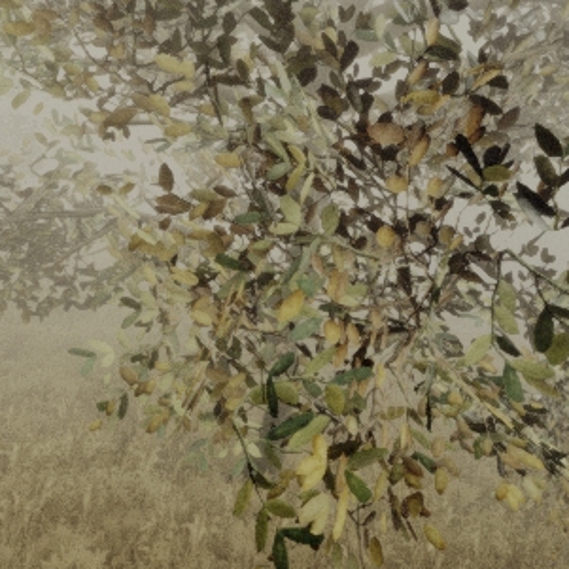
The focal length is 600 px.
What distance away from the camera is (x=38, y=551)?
20.2 ft

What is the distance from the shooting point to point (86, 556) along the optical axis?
6.17m

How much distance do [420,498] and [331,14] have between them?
314 centimetres

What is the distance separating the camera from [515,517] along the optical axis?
8.48 metres

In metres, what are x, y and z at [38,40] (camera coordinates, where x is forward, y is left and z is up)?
(3.31, 1.36, 1.38)

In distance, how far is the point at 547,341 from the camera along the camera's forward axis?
108 inches

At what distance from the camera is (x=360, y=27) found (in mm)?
3645

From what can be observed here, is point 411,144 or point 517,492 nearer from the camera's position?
point 411,144

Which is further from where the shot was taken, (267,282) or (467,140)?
(267,282)

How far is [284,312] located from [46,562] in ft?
16.2

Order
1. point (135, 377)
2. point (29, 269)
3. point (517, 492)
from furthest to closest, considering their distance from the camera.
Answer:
1. point (29, 269)
2. point (135, 377)
3. point (517, 492)

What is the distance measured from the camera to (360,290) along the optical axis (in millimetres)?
3308

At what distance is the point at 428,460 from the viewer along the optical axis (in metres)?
3.41

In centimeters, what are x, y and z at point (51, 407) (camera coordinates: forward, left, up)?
(928, 316, -156)

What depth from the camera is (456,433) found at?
2.97 metres

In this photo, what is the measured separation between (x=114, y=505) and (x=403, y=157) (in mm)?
6221

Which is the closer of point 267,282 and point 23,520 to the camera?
point 267,282

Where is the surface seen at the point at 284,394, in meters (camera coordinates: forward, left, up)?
(2.66, -0.02, -0.42)

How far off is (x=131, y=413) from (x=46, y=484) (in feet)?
9.67

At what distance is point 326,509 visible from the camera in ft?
7.65

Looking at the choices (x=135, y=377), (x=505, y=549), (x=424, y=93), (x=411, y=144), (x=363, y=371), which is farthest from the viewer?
(x=505, y=549)

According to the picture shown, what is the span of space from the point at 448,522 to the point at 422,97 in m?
7.42

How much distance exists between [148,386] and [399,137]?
121 inches
